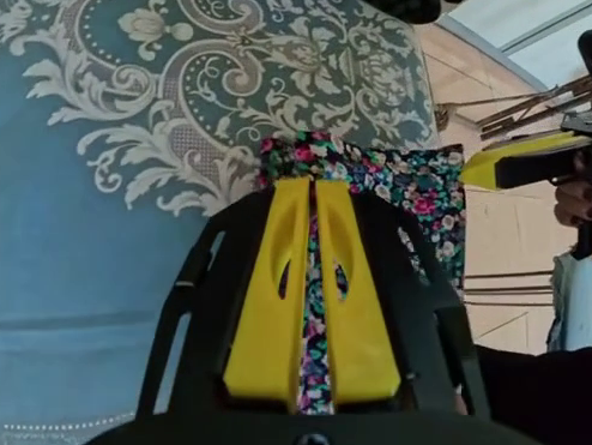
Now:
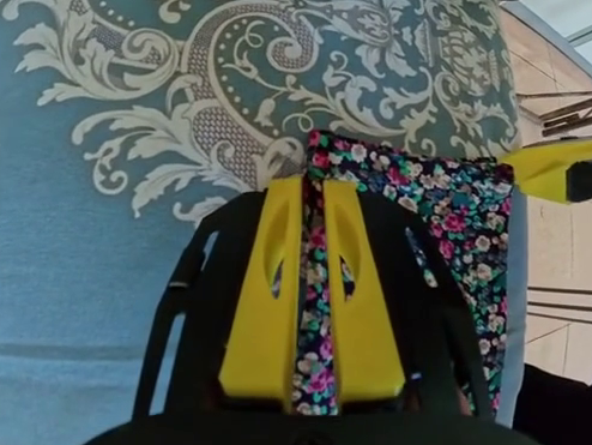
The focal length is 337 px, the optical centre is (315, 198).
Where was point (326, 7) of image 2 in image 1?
[267, 43]
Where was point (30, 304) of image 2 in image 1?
[45, 282]
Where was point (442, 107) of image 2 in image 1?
[363, 116]
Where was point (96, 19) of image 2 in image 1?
[90, 57]
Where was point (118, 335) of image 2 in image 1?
[118, 303]
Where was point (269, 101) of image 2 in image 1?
[225, 118]
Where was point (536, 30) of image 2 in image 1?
[470, 43]
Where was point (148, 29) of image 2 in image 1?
[130, 65]
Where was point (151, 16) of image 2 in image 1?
[133, 54]
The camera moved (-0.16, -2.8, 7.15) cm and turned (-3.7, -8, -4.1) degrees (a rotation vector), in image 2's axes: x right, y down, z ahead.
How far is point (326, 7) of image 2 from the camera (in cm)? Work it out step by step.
Same point in image 1: (267, 43)
Lens distortion: too large to triangulate
Depth ≈ 26.1 cm
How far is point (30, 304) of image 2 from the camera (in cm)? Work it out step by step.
Same point in image 1: (45, 282)
Lens distortion: too large to triangulate
Depth ≈ 15.2 cm
